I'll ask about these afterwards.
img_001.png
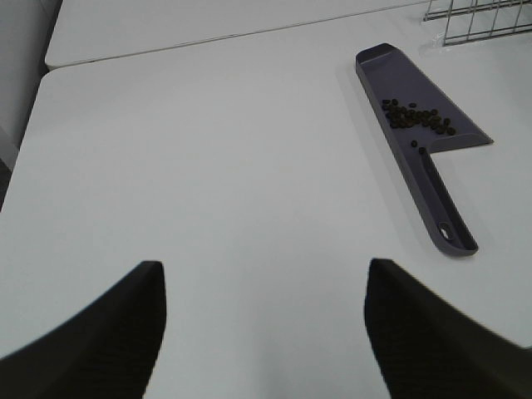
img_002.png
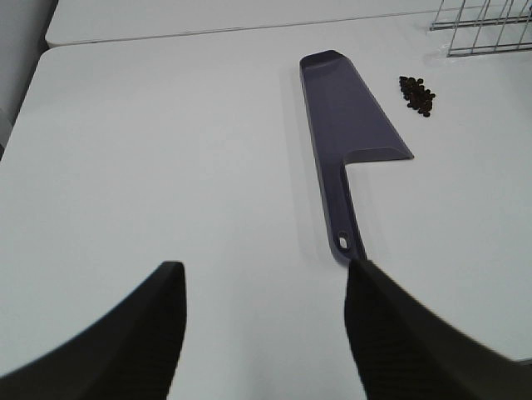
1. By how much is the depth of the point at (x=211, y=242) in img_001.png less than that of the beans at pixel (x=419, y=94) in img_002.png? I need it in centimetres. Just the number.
11.2
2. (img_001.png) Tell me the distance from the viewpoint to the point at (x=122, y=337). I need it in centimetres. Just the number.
8.9
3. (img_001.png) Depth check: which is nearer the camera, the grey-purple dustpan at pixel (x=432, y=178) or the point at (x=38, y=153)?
grey-purple dustpan at pixel (x=432, y=178)
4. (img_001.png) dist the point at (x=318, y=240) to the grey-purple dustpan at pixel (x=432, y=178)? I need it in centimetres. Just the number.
14.4
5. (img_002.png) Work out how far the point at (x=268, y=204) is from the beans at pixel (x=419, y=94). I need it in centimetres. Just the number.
26.0
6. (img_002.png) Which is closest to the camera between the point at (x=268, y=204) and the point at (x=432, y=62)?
point at (x=268, y=204)
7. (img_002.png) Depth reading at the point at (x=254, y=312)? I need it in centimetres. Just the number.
37.5
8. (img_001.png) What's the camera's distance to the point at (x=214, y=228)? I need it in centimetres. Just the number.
44.3
